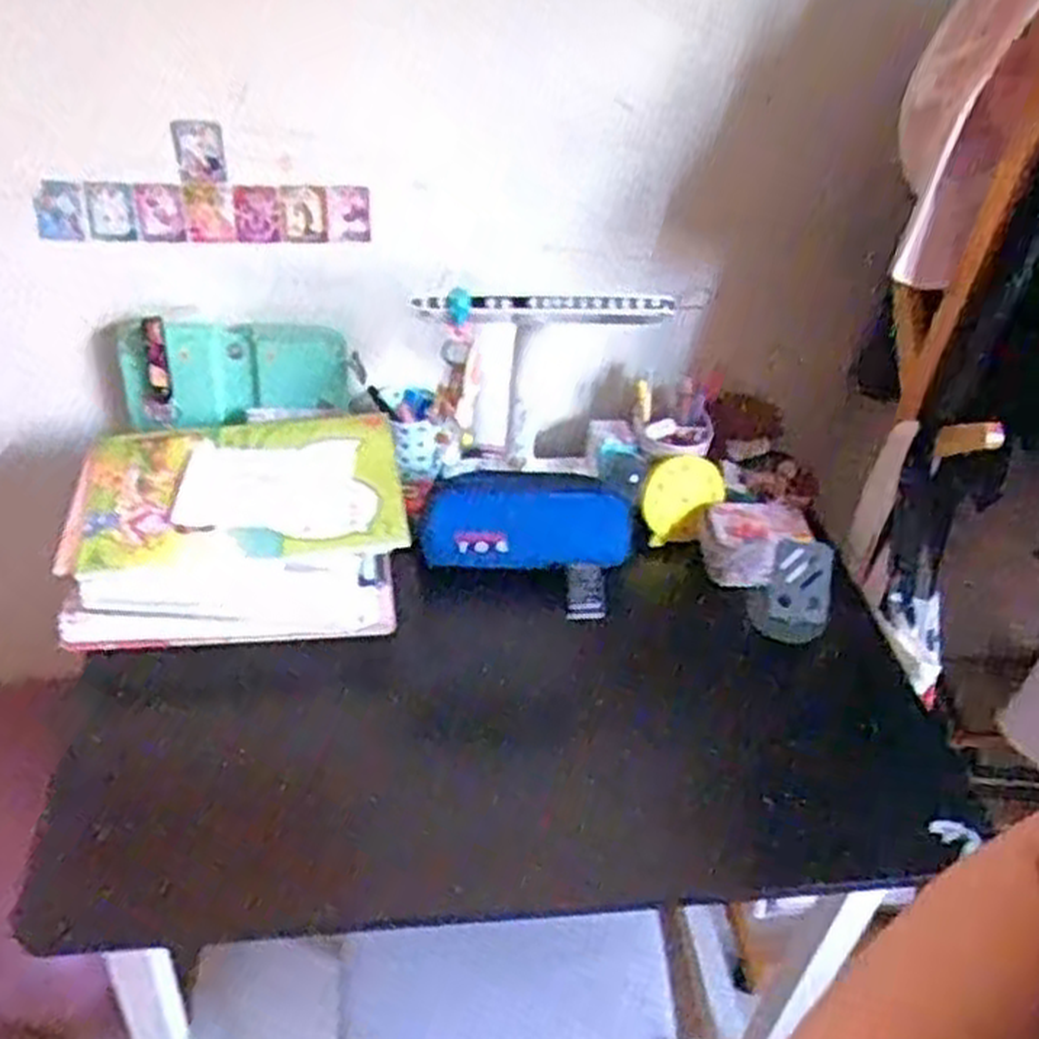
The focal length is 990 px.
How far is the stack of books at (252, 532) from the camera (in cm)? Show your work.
Opposite edges: (55, 552), (410, 532)
Physical span ~ 36.3 cm
Apparent span = sqrt((410 - 55)**2 + (552 - 532)**2) = 356 px
Depth = focal length * physical span / apparent span = 990 * 36.3 / 356 = 100.9 cm
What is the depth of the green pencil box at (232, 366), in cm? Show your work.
Opposite edges: (120, 373), (349, 366)
Physical span ~ 24.5 cm
Apparent span = sqrt((349 - 120)**2 + (373 - 366)**2) = 229 px
Depth = focal length * physical span / apparent span = 990 * 24.5 / 229 = 105.9 cm
